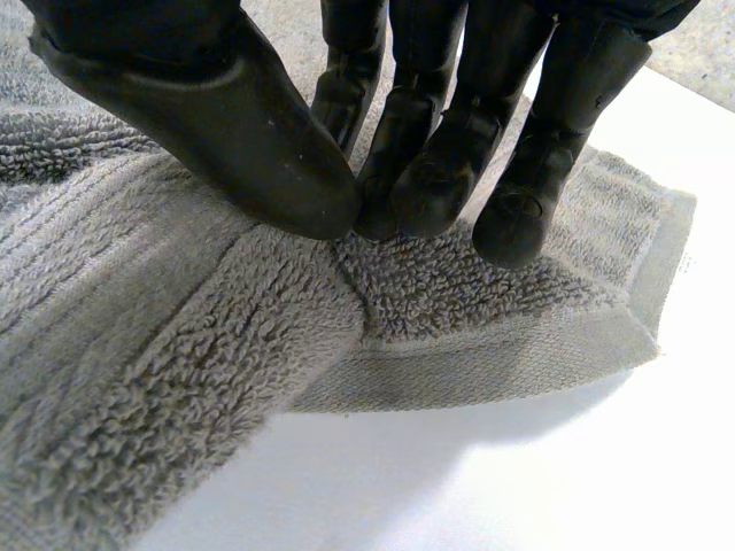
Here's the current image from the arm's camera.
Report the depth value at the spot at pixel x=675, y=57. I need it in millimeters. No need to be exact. Roughly 523 millimetres
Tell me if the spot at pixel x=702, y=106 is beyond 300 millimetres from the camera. Yes
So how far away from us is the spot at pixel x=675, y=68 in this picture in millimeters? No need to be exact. Roughly 528 millimetres
